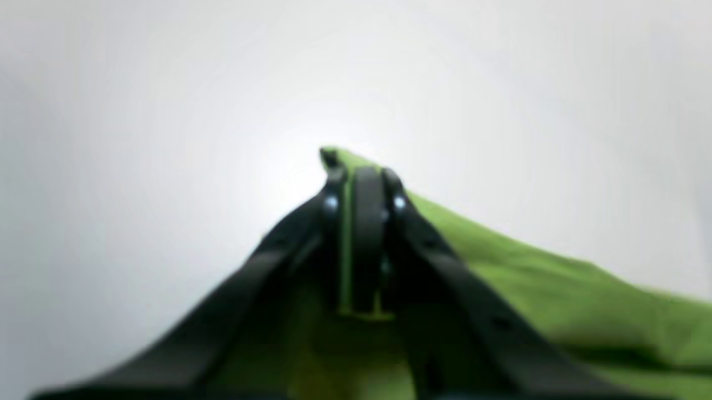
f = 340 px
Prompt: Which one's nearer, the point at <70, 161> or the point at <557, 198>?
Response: The point at <70, 161>

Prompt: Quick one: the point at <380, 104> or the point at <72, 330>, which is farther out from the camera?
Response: The point at <380, 104>

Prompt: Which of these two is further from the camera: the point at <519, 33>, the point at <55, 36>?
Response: The point at <519, 33>

